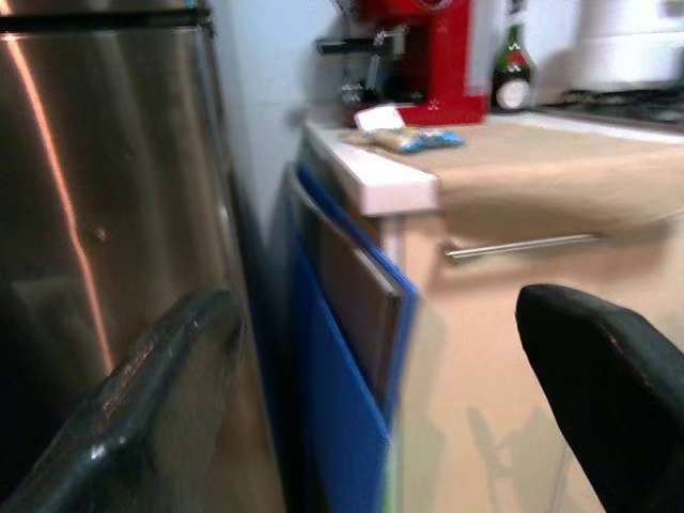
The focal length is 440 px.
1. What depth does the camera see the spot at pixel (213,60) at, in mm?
Roughly 348 mm from the viewpoint.
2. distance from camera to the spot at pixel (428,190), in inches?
The depth is 16.9 in.
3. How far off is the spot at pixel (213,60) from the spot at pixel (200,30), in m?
Best guess: 0.024 m.
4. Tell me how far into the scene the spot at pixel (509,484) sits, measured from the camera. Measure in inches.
Somewhere near 27.1 in.
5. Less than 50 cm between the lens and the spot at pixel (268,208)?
No.
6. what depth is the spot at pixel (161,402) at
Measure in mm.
Estimated at 61 mm.
